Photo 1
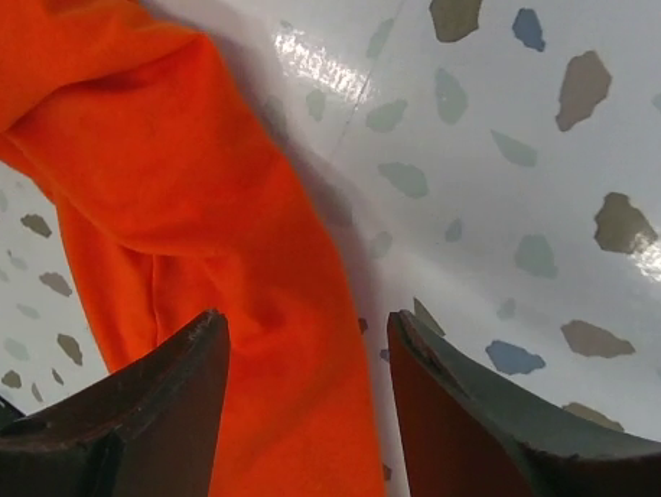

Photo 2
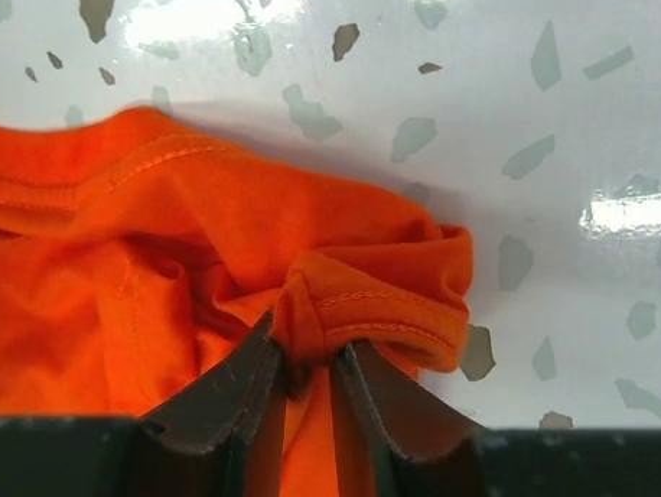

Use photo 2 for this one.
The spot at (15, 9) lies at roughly 6.9in from the camera.
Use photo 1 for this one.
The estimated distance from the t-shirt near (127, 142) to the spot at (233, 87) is 1.5in.
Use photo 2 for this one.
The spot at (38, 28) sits 6.9in from the camera.
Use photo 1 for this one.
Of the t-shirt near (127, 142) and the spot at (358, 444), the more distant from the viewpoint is the spot at (358, 444).
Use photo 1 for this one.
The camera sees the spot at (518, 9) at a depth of 6.0in.
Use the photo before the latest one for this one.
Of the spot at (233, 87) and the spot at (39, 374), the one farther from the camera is the spot at (39, 374).
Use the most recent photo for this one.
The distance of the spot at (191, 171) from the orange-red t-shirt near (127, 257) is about 1.6in.
